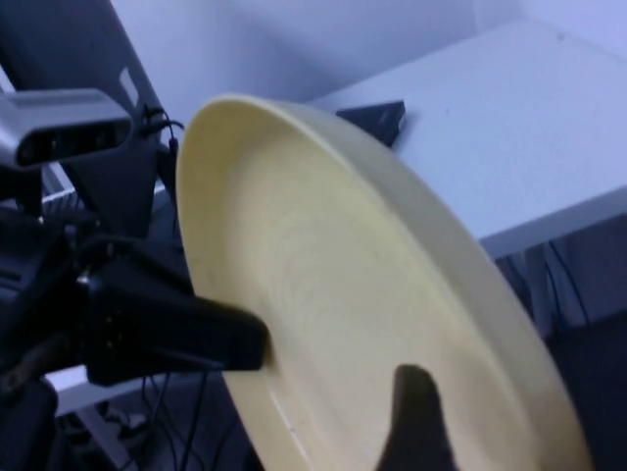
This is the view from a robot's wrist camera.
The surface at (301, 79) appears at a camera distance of 115 centimeters.
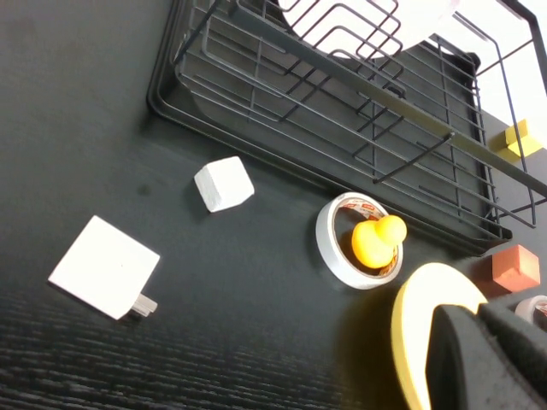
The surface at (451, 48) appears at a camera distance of 75 centimeters.
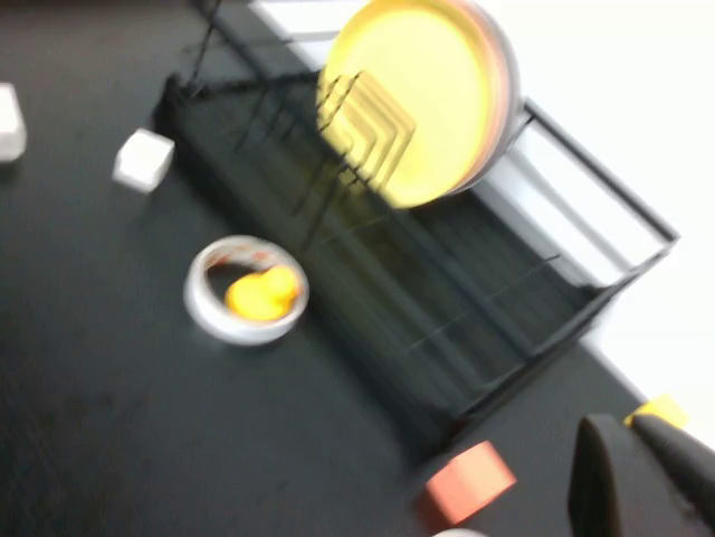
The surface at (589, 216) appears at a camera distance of 73 centimeters.
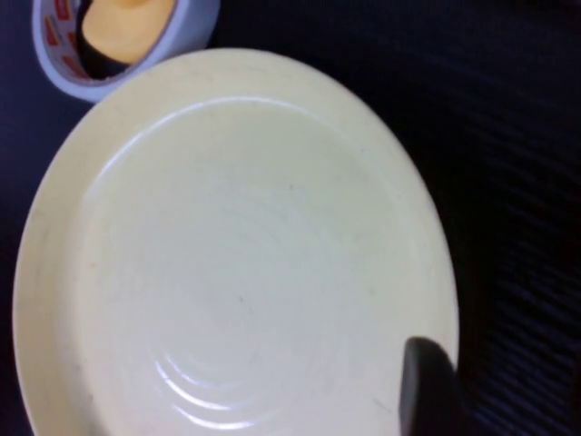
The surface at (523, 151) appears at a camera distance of 18 centimeters.
